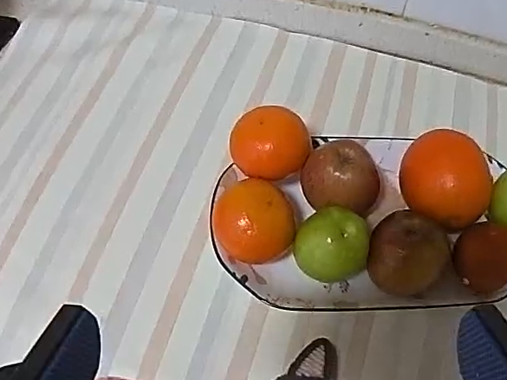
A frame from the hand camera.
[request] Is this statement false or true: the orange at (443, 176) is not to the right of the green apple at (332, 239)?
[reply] false
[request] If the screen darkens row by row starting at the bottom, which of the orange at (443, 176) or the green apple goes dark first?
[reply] the green apple
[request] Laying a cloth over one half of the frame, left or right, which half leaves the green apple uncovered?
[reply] left
